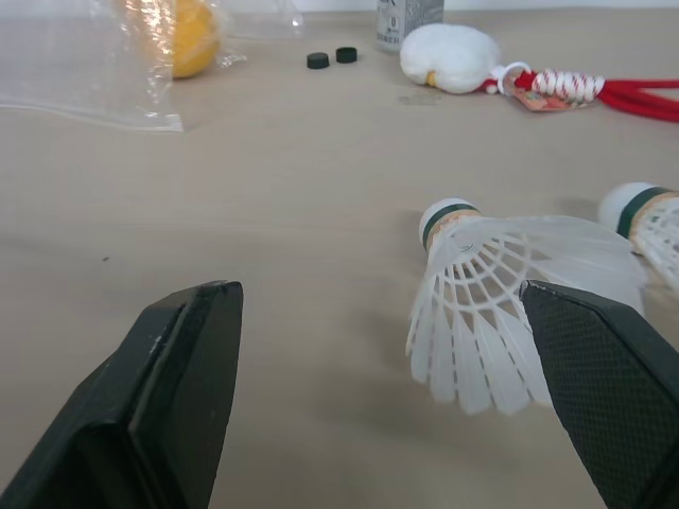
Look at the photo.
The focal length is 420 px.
Estimate the camera's range to the white shuttlecock near [499, 301]. In inches, please. 5.9 inches.
i need the depth for the surface at [597, 419]
In inches, please. 2.8 inches.
So how far away from us is the surface at [344, 283] in this picture in inches? 6.4 inches.
